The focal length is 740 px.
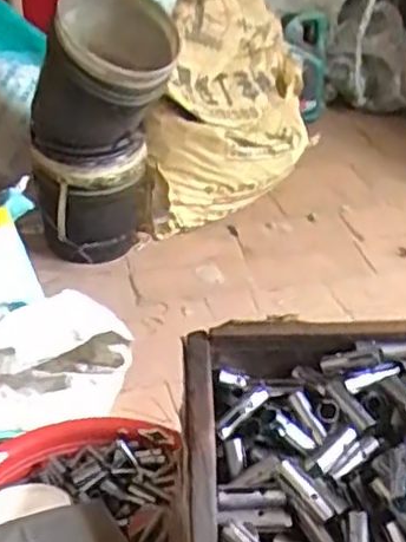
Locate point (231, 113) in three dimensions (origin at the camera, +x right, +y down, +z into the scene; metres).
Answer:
(0.066, -0.363, 1.767)

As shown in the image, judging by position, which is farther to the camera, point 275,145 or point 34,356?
point 275,145

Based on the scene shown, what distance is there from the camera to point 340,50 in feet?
7.53

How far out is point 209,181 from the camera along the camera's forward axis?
5.456 ft

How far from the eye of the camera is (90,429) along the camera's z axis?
0.97 meters

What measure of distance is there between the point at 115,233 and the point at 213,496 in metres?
1.23

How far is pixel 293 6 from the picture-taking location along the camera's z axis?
213.7 cm

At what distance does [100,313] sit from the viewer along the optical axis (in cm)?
105.5

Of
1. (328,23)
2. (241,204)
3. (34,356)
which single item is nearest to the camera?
(34,356)

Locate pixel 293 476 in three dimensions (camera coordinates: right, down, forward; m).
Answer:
(0.048, 0.109, 0.388)

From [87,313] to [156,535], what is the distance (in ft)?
1.84

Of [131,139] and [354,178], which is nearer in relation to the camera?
[131,139]

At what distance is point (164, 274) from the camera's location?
1.52 metres

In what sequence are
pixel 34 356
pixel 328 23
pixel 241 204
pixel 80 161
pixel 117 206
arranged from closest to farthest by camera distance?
pixel 34 356 → pixel 80 161 → pixel 117 206 → pixel 241 204 → pixel 328 23

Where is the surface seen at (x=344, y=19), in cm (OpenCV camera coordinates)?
(40.6, -72.2, 222.7)

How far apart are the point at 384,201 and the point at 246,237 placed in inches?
14.50

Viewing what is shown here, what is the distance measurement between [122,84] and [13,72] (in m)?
0.41

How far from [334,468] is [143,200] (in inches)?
48.49

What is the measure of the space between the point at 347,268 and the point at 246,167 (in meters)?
0.32

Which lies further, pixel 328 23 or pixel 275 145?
pixel 328 23

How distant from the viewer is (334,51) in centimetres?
229.3

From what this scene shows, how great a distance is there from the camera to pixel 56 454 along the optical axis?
952mm

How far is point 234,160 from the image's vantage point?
164.7 cm
